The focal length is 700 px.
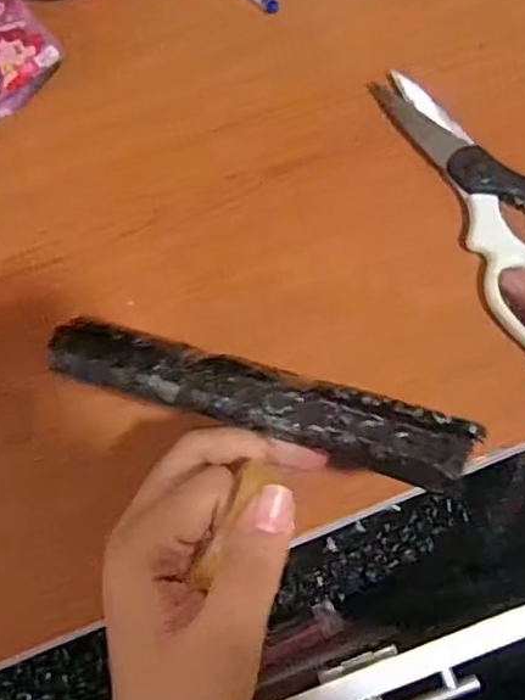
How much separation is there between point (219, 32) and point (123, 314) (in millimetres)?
196

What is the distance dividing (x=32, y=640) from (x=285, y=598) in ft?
0.483

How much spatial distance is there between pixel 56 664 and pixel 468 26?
16.96 inches

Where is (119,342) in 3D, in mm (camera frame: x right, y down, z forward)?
(-58, -3, 282)

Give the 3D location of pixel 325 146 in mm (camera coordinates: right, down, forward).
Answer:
(35, -115, 402)

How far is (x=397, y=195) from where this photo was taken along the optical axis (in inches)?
15.34

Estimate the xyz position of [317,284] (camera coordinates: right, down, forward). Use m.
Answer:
(0.029, -0.035, 0.377)

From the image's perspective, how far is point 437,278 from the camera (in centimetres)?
37.9

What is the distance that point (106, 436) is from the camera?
13.88 inches

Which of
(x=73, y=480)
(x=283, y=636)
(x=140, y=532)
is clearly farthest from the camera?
(x=283, y=636)

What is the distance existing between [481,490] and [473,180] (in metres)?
0.176

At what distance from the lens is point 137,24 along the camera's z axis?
438 mm

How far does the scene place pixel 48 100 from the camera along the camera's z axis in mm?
419

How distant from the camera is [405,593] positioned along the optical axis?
1.342ft

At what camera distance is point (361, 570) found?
415 mm

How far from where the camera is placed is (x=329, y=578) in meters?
0.414

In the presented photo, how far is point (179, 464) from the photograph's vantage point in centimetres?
26.1

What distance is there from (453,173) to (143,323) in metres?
0.187

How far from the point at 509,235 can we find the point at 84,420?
239 millimetres

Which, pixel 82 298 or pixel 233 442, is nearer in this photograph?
pixel 233 442

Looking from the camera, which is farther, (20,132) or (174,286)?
(20,132)

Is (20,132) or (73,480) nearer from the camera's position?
(73,480)

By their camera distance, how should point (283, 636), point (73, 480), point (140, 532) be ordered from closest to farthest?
point (140, 532) → point (73, 480) → point (283, 636)
